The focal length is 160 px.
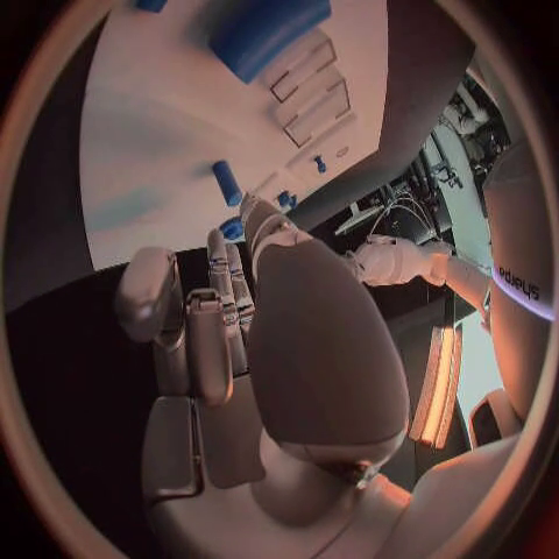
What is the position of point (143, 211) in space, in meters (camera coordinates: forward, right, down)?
(0.133, -0.149, -0.060)

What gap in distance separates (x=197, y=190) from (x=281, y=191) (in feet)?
0.497

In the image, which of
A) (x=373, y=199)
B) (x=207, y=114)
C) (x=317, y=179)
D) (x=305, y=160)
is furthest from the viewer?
(x=373, y=199)

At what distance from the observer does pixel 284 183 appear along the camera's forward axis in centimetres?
24.6

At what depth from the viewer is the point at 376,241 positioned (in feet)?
1.251

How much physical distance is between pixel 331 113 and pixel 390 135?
226 millimetres

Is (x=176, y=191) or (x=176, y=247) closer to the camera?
(x=176, y=191)

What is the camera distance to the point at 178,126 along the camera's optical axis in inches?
3.39

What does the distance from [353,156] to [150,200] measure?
334 millimetres

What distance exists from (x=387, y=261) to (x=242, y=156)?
40.4 cm

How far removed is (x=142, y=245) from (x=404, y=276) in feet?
2.016

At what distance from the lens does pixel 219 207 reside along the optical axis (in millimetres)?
223

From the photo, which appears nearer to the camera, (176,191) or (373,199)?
(176,191)

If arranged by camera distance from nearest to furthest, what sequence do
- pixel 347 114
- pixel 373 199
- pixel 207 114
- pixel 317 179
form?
pixel 207 114 → pixel 347 114 → pixel 317 179 → pixel 373 199

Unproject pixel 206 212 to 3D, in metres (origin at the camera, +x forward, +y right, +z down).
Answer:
(0.214, -0.104, -0.078)

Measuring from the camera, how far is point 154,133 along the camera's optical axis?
0.253 ft

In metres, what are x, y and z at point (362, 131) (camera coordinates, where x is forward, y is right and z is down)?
(0.183, 0.136, -0.185)

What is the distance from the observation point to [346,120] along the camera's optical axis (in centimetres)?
15.3

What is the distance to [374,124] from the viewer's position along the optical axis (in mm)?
173

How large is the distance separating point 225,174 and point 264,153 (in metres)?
0.061

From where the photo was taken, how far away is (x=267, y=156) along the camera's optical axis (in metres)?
0.172

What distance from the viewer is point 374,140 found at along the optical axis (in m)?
0.217

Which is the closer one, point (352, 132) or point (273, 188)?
point (352, 132)
